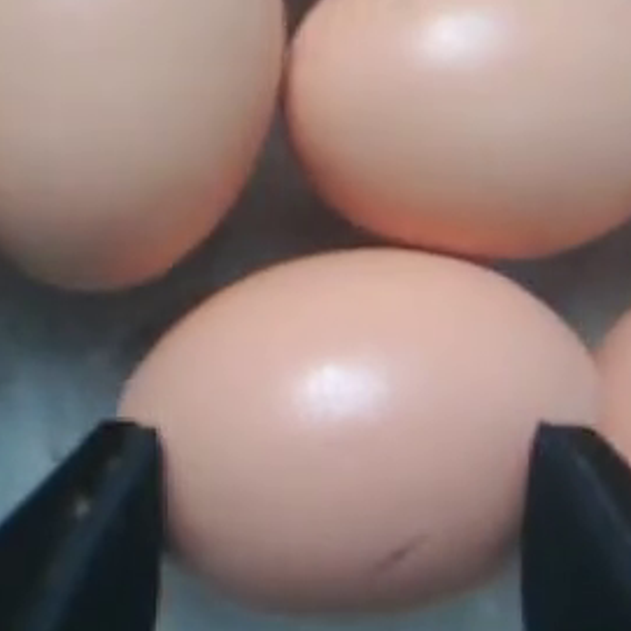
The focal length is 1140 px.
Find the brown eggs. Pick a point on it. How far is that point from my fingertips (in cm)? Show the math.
Where the fingertips would meet: pixel (350, 504), depth ≈ 12.0 cm
Brown eggs: pixel (359, 422), depth ≈ 11.2 cm
Ahead = object depth − fingertip depth = 11.2 − 12.0 = -0.8 cm
Right of the fingertips ≈ 0.1 cm
Down from the fingertips ≈ -1.0 cm
Distance = √(ahead² + right² + down²) = √((-0.8)² + 0.1² + (-1.0)²) = 1.3 cm
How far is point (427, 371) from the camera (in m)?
0.115
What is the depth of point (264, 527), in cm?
11.2
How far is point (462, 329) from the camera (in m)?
0.119
